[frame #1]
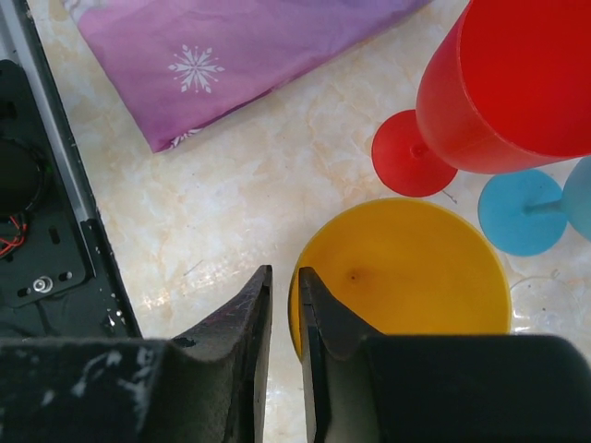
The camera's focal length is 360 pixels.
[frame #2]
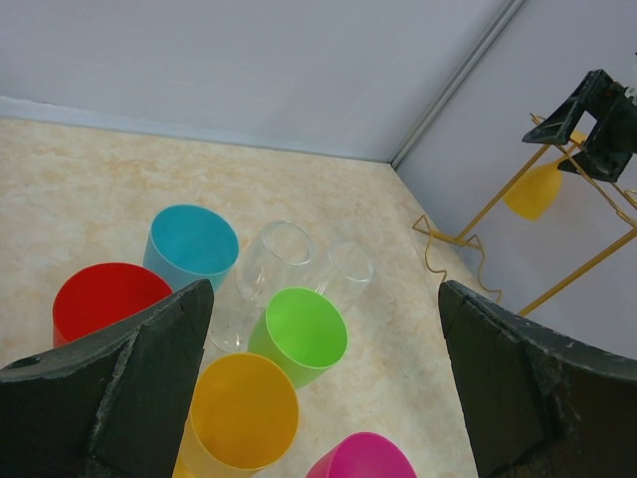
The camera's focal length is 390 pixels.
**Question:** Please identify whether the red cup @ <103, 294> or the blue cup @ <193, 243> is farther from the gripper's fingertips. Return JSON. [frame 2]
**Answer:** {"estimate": "blue cup"}

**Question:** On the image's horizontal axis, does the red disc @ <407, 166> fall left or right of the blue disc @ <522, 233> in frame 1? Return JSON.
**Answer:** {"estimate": "left"}

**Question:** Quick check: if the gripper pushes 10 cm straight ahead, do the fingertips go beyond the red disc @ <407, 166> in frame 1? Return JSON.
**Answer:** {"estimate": false}

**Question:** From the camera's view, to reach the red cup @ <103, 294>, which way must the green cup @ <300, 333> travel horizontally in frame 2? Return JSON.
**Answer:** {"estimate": "left"}

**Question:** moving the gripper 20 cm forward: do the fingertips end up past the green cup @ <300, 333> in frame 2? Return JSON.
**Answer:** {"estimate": true}

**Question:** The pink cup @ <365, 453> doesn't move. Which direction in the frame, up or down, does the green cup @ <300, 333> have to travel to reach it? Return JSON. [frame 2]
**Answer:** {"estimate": "down"}

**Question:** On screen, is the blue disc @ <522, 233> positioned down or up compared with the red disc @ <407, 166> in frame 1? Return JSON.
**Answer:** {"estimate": "down"}

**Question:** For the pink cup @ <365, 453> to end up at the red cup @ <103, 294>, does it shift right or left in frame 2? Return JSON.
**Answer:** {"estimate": "left"}

